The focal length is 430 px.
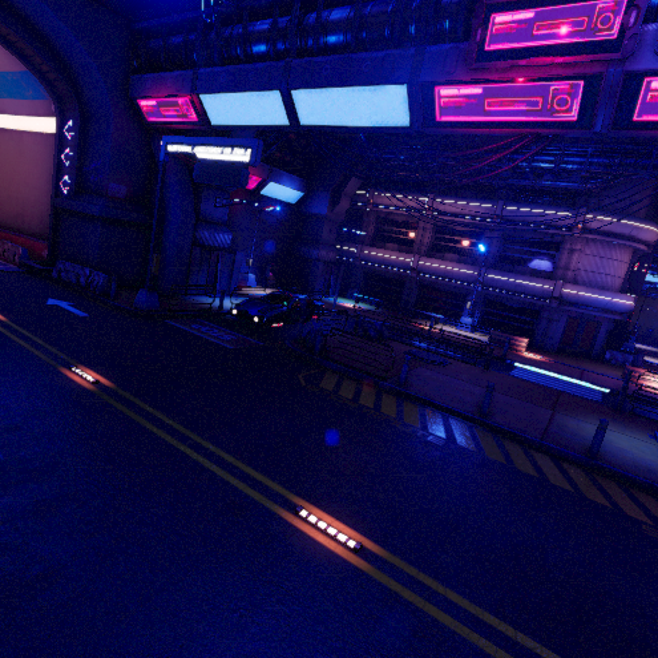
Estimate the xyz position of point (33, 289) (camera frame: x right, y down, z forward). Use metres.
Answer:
(-13.41, -1.81, 18.28)

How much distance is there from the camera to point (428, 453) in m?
10.5

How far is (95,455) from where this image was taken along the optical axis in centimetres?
731

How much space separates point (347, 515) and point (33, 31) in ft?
79.8

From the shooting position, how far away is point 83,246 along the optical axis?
834 inches

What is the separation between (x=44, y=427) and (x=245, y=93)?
1435 cm

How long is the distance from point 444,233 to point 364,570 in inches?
1210

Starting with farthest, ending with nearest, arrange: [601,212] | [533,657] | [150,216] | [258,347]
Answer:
[601,212], [150,216], [258,347], [533,657]

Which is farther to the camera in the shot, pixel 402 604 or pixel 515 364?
pixel 515 364

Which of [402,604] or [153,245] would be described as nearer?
[402,604]

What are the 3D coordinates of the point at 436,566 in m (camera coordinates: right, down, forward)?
(1.61, 3.61, 6.61)

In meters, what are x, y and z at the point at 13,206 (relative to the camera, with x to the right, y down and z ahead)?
(-20.45, -7.93, 26.02)

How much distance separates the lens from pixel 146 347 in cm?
1370

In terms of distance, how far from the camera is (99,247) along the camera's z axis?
20.6 m

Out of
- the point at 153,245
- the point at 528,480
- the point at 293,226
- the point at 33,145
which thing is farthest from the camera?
the point at 293,226

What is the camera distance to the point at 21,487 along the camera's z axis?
6.11 metres

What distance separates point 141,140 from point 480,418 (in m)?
20.7

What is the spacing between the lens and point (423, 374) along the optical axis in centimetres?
1710

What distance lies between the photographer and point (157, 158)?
2159 centimetres

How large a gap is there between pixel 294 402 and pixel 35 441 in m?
6.28

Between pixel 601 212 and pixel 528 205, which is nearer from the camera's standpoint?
pixel 601 212

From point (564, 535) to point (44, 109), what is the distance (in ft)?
99.4

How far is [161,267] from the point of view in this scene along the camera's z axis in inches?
864
